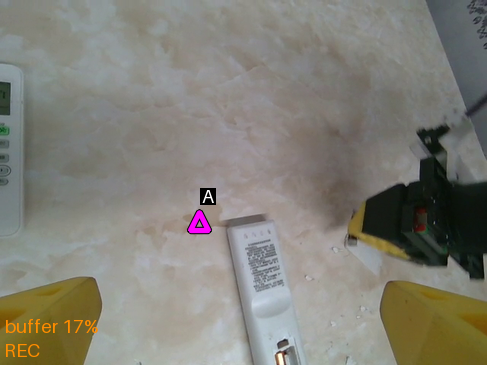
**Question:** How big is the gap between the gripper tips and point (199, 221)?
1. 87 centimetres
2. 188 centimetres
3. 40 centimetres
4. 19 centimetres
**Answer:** 4. 19 centimetres

